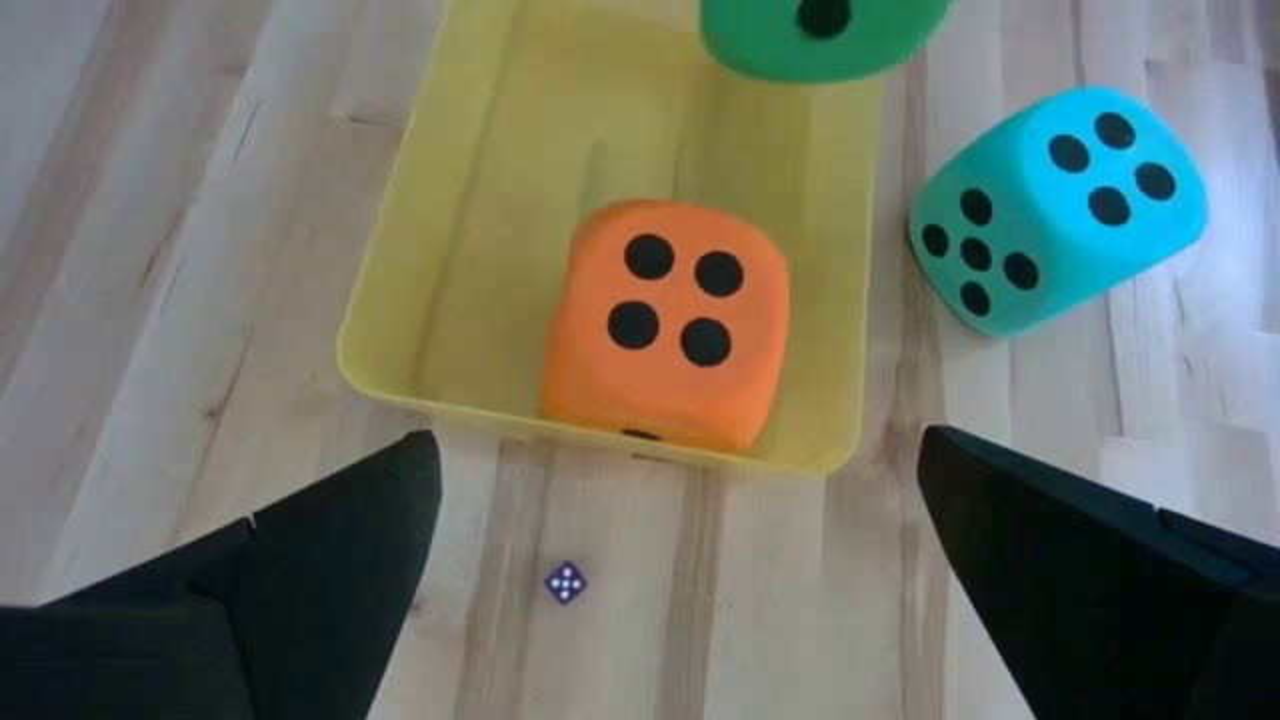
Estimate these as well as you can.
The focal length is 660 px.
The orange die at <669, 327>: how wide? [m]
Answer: 0.078 metres
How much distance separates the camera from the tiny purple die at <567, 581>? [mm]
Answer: 268 millimetres
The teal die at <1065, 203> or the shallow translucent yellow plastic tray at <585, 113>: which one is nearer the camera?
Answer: the teal die
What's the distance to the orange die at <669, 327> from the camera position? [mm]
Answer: 220 millimetres
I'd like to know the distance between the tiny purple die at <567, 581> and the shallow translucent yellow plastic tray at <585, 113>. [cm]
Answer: 22.9 centimetres
